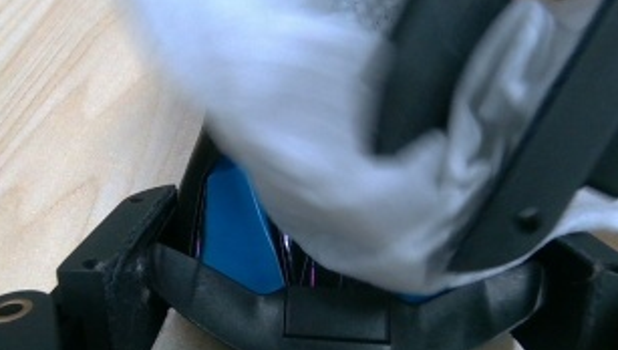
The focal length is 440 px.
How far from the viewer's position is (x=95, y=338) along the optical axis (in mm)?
62

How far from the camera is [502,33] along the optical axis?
0.056 metres

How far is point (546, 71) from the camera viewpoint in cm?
6.2

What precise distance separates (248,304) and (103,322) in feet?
0.070

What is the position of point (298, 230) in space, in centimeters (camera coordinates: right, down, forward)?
(-0.2, 0.9, 6.8)

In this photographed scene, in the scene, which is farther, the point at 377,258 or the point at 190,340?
the point at 190,340

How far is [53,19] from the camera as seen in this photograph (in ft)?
0.514

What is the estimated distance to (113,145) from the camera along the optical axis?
5.10 inches

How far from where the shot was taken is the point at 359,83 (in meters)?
0.061

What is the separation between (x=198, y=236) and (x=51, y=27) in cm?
12.6

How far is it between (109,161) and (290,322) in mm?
87

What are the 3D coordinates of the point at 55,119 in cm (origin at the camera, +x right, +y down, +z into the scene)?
(-8.1, -1.8, 13.5)

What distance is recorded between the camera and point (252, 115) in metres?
0.061

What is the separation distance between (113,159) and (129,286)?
7.0cm

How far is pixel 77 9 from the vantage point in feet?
0.521

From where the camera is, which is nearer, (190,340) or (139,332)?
(139,332)

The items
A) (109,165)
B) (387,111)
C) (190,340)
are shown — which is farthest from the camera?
(109,165)

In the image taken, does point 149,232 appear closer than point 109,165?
Yes

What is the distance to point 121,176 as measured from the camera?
0.409 ft

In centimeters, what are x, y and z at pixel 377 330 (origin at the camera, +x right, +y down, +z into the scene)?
(1.0, 2.4, 6.6)

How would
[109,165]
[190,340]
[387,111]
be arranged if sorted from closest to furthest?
[387,111], [190,340], [109,165]

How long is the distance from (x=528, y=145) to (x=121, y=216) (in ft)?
0.217
